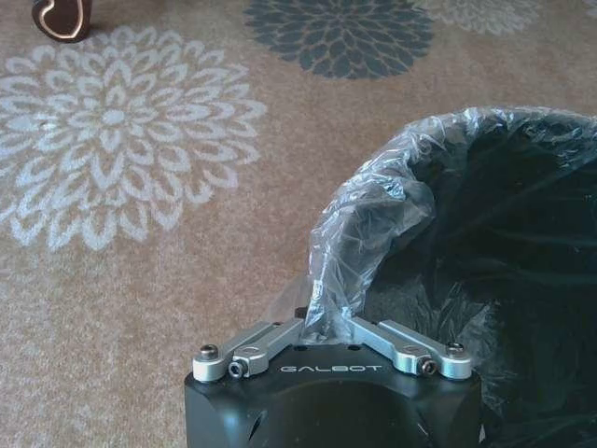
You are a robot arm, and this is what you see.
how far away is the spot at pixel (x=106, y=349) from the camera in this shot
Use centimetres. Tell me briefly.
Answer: Roughly 39 cm.
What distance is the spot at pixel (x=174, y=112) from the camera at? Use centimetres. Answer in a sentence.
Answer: The camera is 56 cm from the spot at pixel (x=174, y=112).
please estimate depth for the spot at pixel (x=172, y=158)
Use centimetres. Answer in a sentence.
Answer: It's 52 cm away.
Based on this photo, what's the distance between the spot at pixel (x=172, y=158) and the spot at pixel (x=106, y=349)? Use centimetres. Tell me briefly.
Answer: roughly 26 cm
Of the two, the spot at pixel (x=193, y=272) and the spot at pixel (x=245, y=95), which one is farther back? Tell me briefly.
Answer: The spot at pixel (x=245, y=95).
